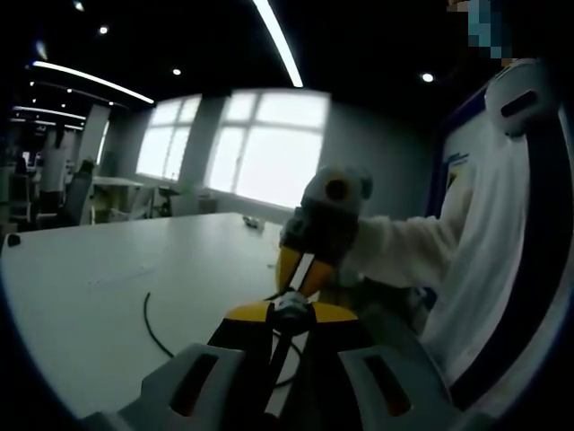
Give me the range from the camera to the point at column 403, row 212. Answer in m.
2.155

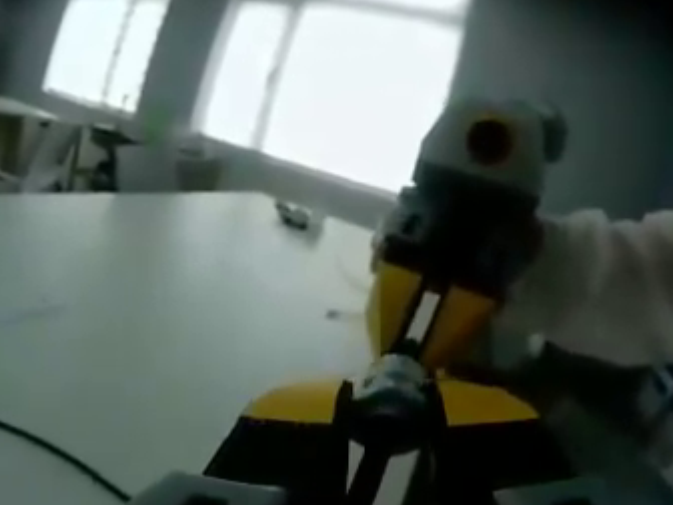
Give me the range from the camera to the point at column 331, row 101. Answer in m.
2.523

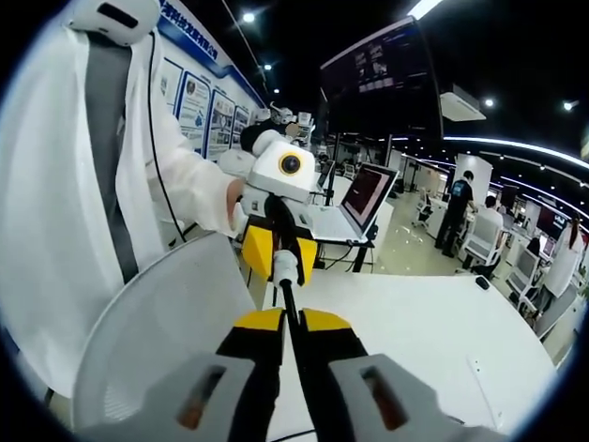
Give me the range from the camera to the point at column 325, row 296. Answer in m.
0.549

